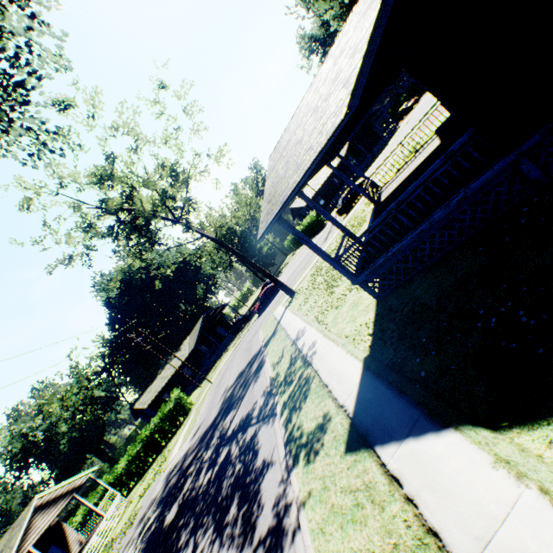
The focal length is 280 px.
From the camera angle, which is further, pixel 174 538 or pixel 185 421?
pixel 185 421

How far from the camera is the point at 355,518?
14.8 feet

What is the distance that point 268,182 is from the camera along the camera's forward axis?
1112 cm

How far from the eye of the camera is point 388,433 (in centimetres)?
512

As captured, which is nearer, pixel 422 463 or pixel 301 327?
pixel 422 463

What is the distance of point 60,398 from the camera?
4762 cm

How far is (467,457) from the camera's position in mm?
3701

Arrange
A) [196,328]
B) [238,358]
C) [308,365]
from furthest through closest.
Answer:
1. [196,328]
2. [238,358]
3. [308,365]

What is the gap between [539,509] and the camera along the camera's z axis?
281 centimetres

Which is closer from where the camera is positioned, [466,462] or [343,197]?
[466,462]

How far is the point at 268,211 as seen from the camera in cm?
926

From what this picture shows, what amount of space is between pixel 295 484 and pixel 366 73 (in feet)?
30.2

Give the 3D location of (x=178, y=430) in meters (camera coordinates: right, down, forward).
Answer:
(-10.40, 16.35, 29.31)

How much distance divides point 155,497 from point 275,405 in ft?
45.0

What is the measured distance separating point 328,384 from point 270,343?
36.6 feet

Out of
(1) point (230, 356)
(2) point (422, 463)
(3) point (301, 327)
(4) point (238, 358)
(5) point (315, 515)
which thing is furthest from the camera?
(1) point (230, 356)

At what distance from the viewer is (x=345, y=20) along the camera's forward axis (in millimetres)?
21531

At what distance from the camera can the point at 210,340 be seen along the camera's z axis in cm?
5247

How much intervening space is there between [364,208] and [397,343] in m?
18.9

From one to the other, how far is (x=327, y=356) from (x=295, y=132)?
320 inches

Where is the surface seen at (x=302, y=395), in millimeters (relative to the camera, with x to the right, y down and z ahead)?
(882, 3975, 9250)

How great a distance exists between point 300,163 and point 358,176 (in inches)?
1899

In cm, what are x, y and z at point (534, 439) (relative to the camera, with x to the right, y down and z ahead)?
(309, 195, 331)
